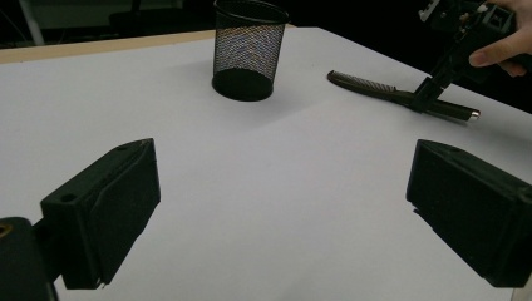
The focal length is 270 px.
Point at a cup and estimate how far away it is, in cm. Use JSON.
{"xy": [251, 20], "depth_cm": 27.8}
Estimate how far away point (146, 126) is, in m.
0.273
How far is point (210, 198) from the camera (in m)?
0.217
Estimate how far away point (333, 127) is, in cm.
33.1
